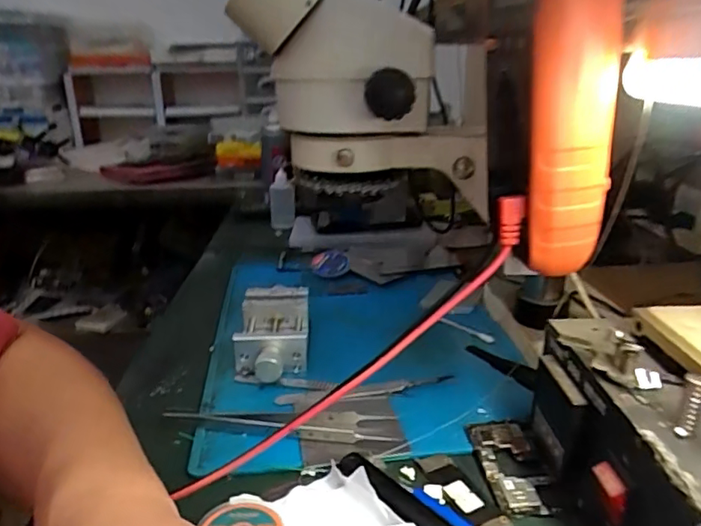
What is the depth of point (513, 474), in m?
0.32
